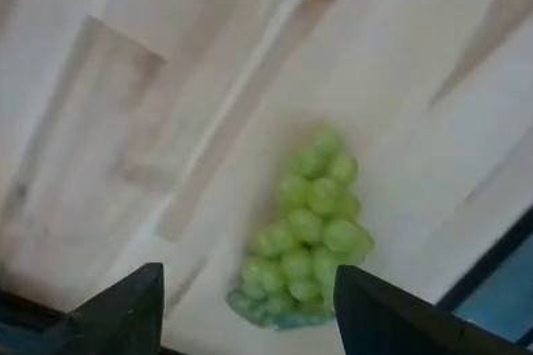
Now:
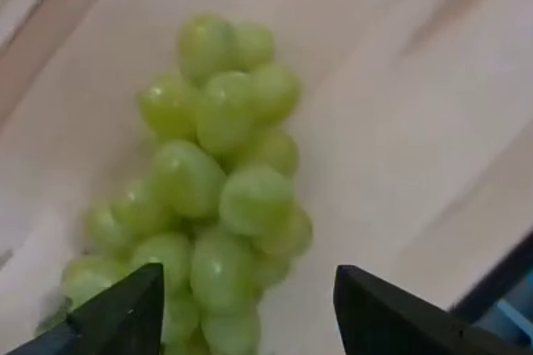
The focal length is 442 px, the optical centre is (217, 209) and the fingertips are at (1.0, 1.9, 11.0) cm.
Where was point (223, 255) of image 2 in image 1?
[328, 259]
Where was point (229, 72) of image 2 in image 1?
[324, 179]
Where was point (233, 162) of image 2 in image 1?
[328, 217]
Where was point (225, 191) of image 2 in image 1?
[326, 233]
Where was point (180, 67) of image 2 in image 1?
[298, 173]
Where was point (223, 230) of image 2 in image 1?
[326, 249]
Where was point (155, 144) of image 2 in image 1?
[287, 208]
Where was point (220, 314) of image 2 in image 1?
[327, 286]
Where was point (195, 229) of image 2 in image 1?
[312, 247]
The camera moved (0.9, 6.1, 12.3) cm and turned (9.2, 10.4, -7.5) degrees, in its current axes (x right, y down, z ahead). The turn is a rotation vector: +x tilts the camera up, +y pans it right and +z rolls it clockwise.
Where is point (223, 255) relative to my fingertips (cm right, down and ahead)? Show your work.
Match in image 1: (328, 259)
Lens distortion: small
Without the rotation = (328, 259) rotated by (-9.2, -10.4, 7.5) degrees = (236, 340)
Parallax in y = 340 - 255 = 85 px
Pixels from centre = 340 - 209 = 131 px
Depth = (focal length * move down - pixels from centre * move ahead) / parallax = (442 * 6.1 - 131 * 12.3) / 85 = (2696.2 - 1611.3) / 85 = 1084.9 / 85 = 12.8 cm
Right of the camera = (x - centre x) * depth / focal length = (223 - 217) * 12.8 / 442 = 0.2 cm
Down from the camera = (y - centre y) * depth / focal length = (255 - 209) * 12.8 / 442 = 1.3 cm
From the fingertips = (right, down, depth) - fingertips = (0.2, 1.3, 12.8) - (1.0, 1.9, 11.0) = (-0.8, -0.6, 1.8) cm
Between the fingers? no
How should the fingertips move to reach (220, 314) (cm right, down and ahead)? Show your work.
Match in image 1: (327, 286)
Lens distortion: small
Without the rotation = (327, 286) rotated by (-9.2, -10.4, 7.5) degrees = (232, 368)
Parallax in y = 368 - 314 = 54 px
Pixels from centre = 368 - 209 = 159 px
Depth = (focal length * move down - pixels from centre * move ahead) / parallax = (442 * 6.1 - 159 * 12.3) / 54 = (2696.2 - 1955.7) / 54 = 740.5 / 54 = 13.7 cm
Right of the camera = (x - centre x) * depth / focal length = (220 - 217) * 13.7 / 442 = 0.1 cm
Down from the camera = (y - centre y) * depth / focal length = (314 - 209) * 13.7 / 442 = 3.3 cm
From the fingertips = (right, down, depth) - fingertips = (0.1, 3.3, 13.7) - (1.0, 1.9, 11.0) = (-0.9, 1.4, 2.7) cm
Between the fingers? no
